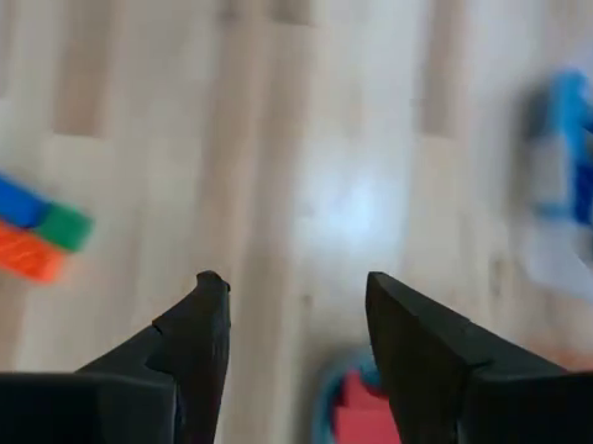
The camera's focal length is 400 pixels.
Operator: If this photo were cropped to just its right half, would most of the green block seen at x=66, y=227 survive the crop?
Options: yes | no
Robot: no
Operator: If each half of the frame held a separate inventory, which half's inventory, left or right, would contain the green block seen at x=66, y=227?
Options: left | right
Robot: left
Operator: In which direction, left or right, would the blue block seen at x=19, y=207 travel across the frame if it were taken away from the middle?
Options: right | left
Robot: left
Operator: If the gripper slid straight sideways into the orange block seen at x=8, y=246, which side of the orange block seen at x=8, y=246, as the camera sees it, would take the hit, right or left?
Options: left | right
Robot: right
